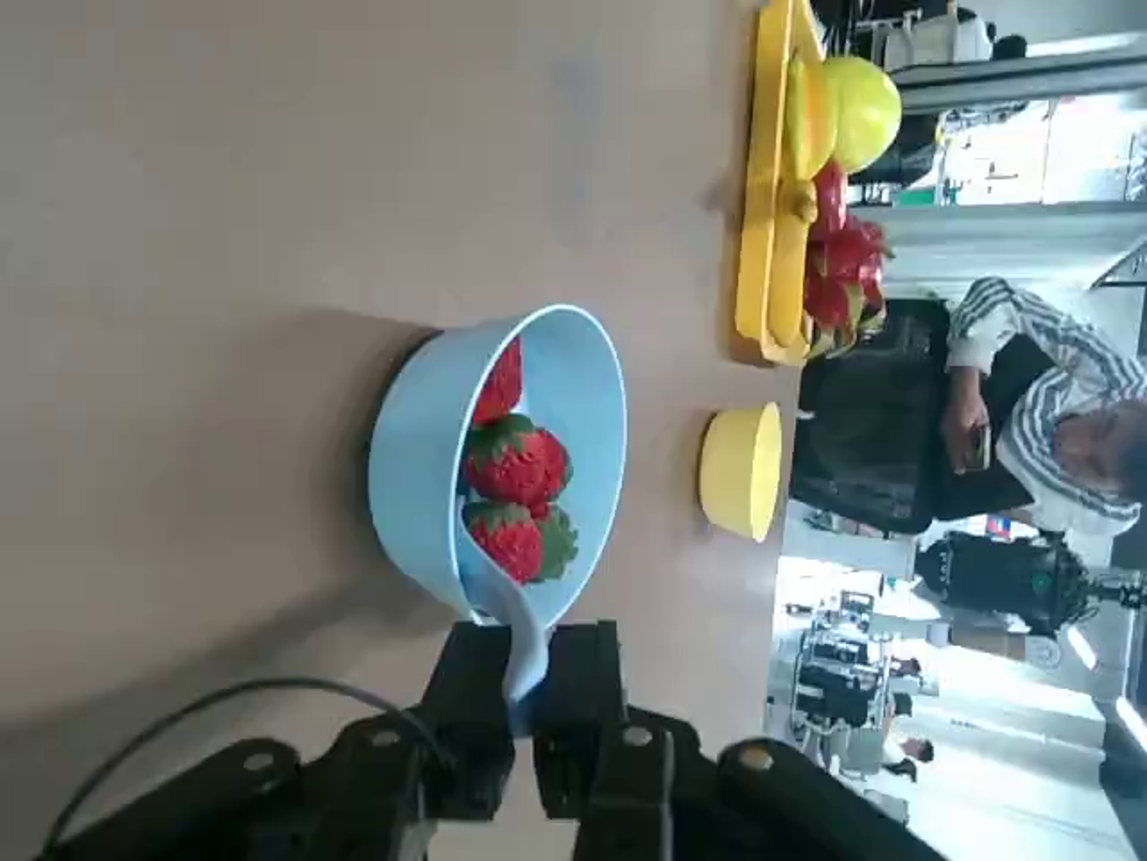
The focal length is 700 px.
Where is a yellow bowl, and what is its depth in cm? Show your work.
Position in the image: (737, 469)
Edges: (736, 534), (742, 407)
Size in the image = √((742 - 736)² + (534 - 407)²) = 127 px
Real size ≈ 10.4 cm
Depth = focal length · real size / size in the image = 700 · 10.4 / 127 = 57.3 cm
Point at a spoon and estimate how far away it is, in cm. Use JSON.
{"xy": [526, 639], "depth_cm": 13.8}
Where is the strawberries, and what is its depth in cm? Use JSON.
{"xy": [513, 461], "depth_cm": 24.6}
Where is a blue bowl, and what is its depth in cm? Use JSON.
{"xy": [420, 503], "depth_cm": 20.5}
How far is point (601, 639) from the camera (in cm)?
14.0
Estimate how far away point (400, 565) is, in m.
0.231
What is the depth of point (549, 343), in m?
0.272
